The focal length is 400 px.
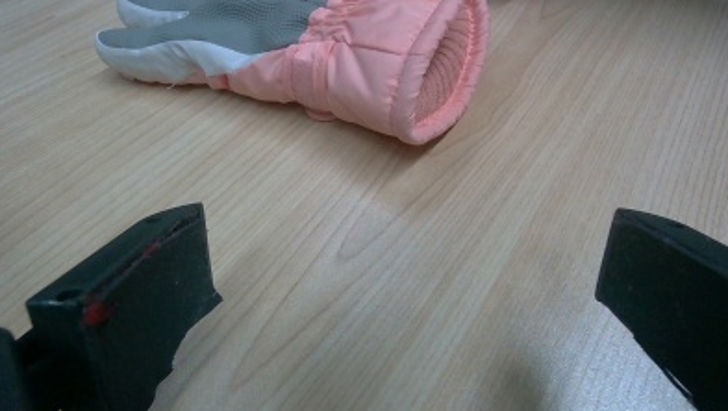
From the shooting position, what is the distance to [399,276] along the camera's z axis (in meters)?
0.132

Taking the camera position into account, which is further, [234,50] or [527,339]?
[234,50]

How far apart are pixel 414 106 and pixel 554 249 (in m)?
0.069

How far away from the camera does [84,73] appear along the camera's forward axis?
22.7 centimetres

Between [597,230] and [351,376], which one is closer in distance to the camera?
[351,376]

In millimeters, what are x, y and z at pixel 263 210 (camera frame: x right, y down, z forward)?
(-38, 2, 154)

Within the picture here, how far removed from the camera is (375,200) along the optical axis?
153mm

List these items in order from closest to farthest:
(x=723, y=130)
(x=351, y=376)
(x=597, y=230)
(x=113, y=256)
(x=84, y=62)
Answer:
1. (x=113, y=256)
2. (x=351, y=376)
3. (x=597, y=230)
4. (x=723, y=130)
5. (x=84, y=62)

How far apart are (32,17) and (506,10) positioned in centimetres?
31.6

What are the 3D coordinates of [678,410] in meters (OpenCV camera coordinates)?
(0.081, 0.053, 0.102)

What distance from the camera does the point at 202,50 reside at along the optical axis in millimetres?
186

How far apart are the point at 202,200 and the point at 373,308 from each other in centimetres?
8.2

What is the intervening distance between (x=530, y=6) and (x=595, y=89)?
8.3 cm

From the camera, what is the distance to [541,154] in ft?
0.529

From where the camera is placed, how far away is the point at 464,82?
17.3cm

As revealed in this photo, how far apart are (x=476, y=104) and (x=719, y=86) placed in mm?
109

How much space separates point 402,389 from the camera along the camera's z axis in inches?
4.34

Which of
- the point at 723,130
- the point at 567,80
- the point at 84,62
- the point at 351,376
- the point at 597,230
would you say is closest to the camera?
the point at 351,376

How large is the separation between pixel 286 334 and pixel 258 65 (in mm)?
116

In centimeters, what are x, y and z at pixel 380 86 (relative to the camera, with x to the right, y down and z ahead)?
(0.6, -4.3, 14.6)

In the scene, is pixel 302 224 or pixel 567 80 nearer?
pixel 302 224

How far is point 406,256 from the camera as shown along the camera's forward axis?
13.7 centimetres

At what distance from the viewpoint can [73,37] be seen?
0.835 feet
